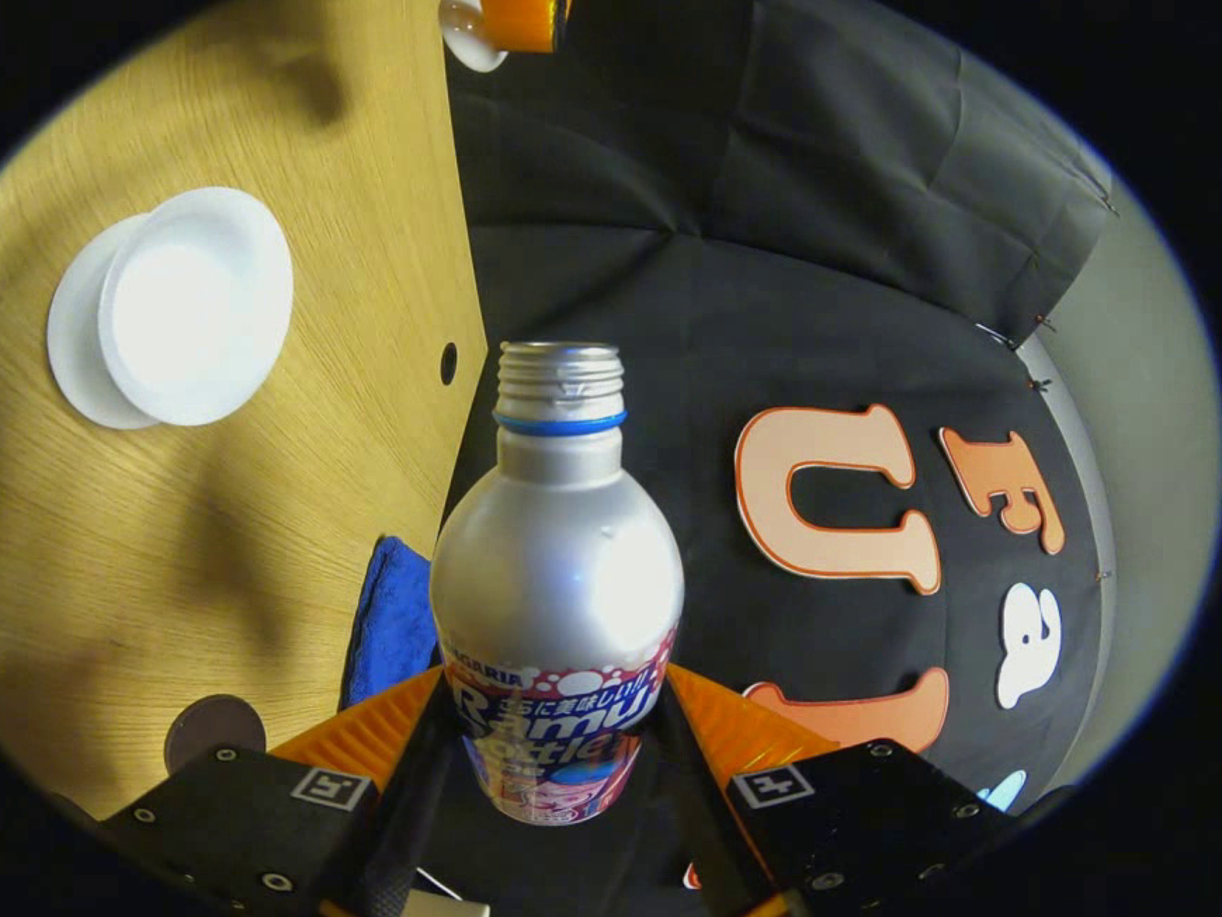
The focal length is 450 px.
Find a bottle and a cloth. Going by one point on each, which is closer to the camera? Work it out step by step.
Bottle: pixel (554, 555), depth: about 8.4 cm
Cloth: pixel (392, 625), depth: about 40.8 cm
Comparison: 8.4 < 40.8
Closer: bottle
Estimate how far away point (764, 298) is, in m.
0.614
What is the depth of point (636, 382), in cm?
60.2
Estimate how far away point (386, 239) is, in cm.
38.8
